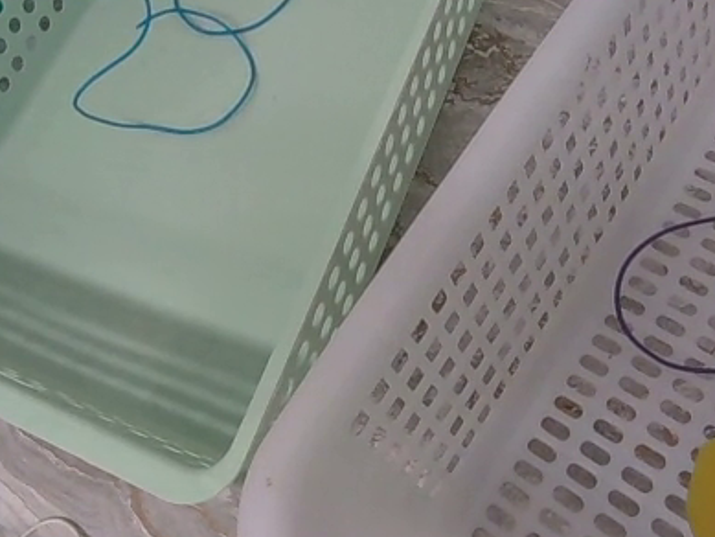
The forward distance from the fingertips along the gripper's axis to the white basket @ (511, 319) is 142 millimeters.
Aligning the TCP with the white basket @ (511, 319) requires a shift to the right.
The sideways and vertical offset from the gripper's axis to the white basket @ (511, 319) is 63 millimeters to the right and 71 millimeters down.
